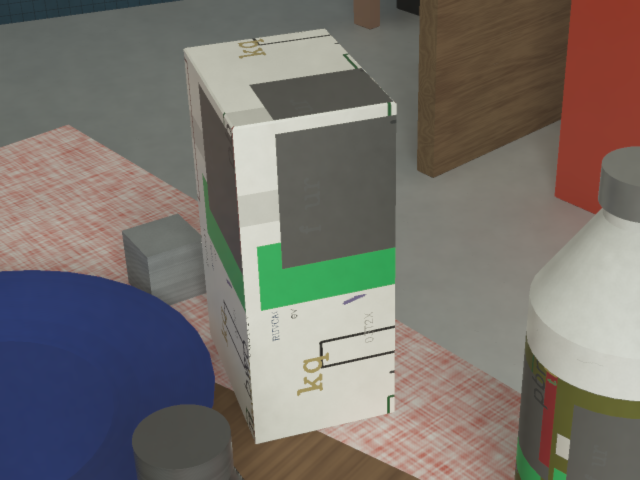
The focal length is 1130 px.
viewer distance to the box located at (296, 228) (mm): 465
camera-to-cube located at (165, 259) distance (mm): 601
the spot at pixel (189, 126) camera range (mm): 2912
further back: the spot at pixel (164, 205) or the spot at pixel (270, 429): spot at pixel (164, 205)
